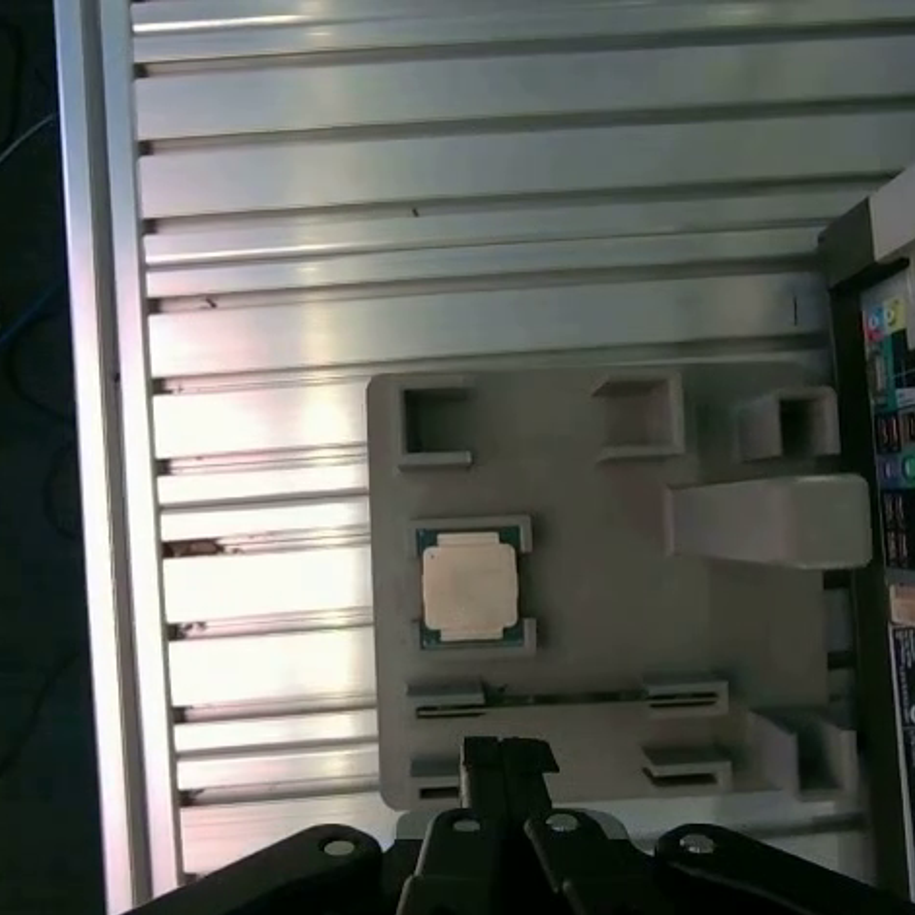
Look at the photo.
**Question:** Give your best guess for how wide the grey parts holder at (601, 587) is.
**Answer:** approx. 0.216 m

